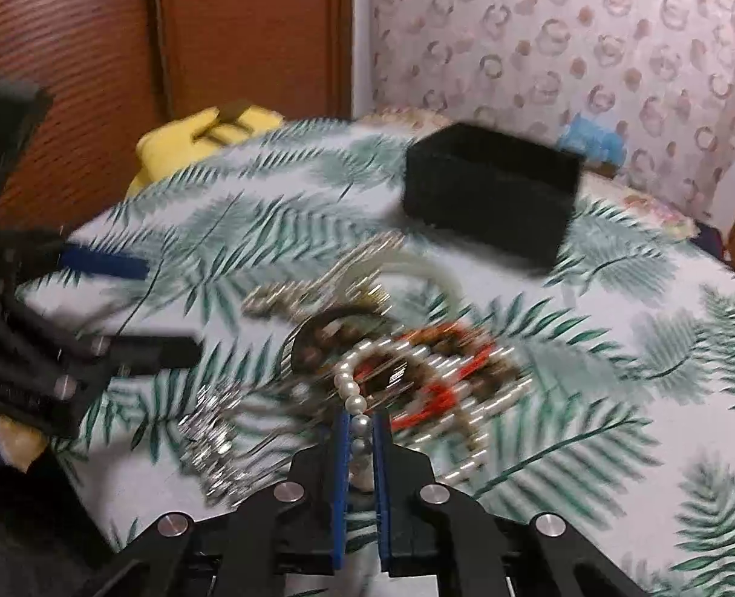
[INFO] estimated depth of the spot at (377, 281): 23.1 cm
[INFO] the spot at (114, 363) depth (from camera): 10.6 cm
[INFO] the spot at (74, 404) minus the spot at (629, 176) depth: -153.5 cm
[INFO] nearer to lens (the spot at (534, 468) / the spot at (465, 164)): The spot at (534, 468)
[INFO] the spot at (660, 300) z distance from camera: 22.6 cm
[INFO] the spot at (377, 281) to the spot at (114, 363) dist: 16.0 cm
